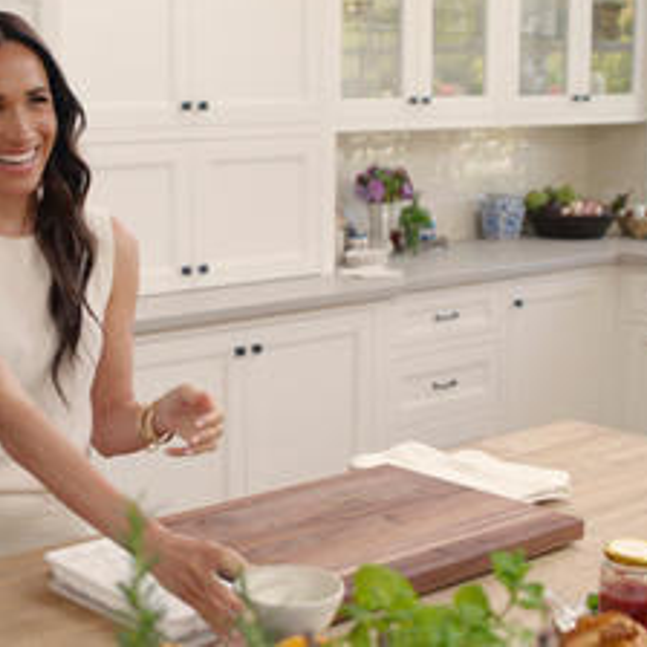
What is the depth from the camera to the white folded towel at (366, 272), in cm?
395.3
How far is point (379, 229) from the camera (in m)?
4.36
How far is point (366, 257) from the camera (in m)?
4.08
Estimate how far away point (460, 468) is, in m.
1.96
